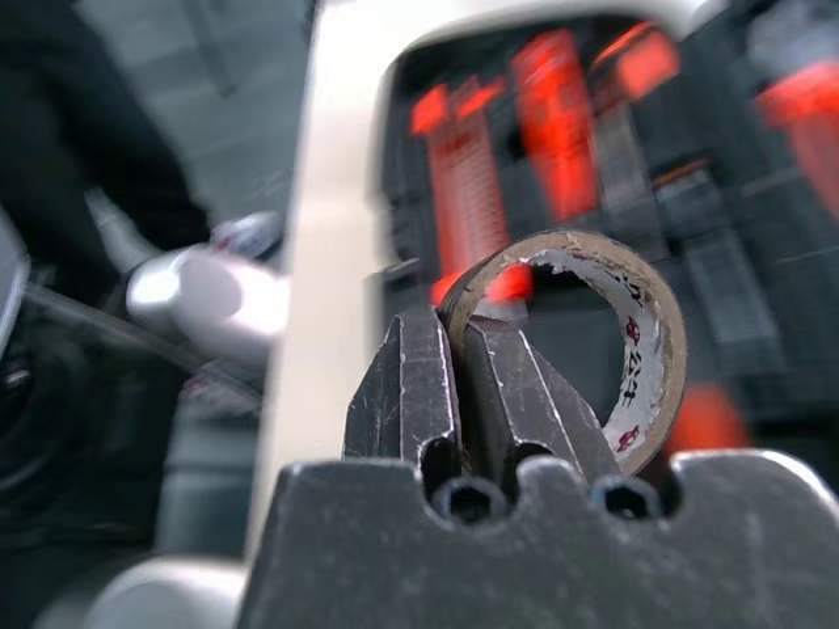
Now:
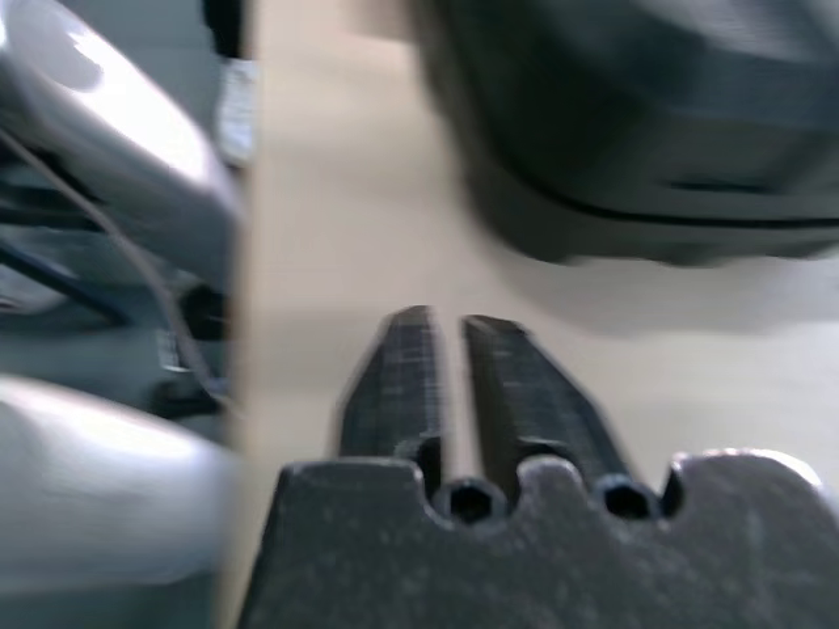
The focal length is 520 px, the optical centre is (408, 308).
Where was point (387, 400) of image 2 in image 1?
on the gripper
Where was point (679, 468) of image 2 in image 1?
on the gripper
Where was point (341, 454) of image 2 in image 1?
on the gripper
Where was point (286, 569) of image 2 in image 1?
on the gripper
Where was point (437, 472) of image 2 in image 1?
on the gripper
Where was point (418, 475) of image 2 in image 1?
on the gripper
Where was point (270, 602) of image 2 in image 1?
on the gripper
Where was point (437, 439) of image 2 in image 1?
on the gripper
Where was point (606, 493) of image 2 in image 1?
on the gripper
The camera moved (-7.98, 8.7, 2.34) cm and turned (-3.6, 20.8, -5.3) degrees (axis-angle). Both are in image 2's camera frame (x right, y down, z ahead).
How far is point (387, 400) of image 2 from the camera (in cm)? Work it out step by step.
Same point in image 1: it moves with the camera, so can't triangulate
Depth by eye ~ 7.3 cm
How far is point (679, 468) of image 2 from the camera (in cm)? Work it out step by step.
Same point in image 1: it moves with the camera, so can't triangulate
Depth by eye ~ 6.3 cm
